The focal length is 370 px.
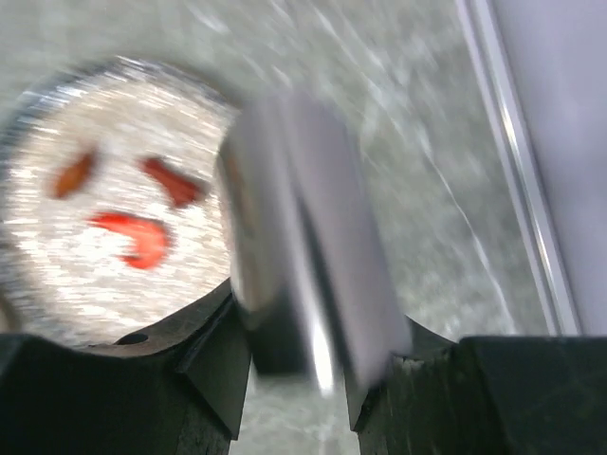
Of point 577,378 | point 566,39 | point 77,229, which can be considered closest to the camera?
point 577,378

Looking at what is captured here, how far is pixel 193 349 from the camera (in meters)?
0.070

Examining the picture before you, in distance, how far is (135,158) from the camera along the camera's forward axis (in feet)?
1.113

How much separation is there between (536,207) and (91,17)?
17.47 inches

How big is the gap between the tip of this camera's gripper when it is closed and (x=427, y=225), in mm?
218

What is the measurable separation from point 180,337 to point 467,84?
1.085 feet

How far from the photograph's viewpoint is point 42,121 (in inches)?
13.34

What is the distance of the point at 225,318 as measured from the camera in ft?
0.310

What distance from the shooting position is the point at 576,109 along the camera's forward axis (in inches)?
11.18

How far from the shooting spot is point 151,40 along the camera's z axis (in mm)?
339

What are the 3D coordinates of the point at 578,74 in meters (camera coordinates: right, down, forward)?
(0.198, -0.112, 0.272)

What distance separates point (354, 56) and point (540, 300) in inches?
10.83

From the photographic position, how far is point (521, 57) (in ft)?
1.075

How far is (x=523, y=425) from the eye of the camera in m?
0.029

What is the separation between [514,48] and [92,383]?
399 millimetres

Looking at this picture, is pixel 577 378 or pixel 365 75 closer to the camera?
pixel 577 378

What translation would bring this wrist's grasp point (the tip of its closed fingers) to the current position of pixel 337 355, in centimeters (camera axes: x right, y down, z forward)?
(1.0, 0.5, -8.3)

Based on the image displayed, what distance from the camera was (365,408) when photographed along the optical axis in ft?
0.250

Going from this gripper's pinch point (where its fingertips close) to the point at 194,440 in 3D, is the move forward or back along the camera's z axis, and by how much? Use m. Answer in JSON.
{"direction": "back", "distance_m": 0.073}

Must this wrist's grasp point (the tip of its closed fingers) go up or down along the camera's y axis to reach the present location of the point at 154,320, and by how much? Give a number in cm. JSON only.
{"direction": "down", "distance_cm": 7.2}

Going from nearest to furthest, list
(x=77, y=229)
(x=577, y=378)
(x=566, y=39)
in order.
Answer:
(x=577, y=378)
(x=566, y=39)
(x=77, y=229)

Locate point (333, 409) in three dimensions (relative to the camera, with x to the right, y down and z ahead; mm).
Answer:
(22, 176, 355)

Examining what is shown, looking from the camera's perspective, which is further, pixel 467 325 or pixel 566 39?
pixel 467 325

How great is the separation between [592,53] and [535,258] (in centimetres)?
16.8

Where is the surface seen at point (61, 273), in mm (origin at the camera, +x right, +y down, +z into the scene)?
(-239, 46, 354)

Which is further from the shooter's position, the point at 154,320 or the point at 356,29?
the point at 154,320

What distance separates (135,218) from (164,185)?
4.3 cm
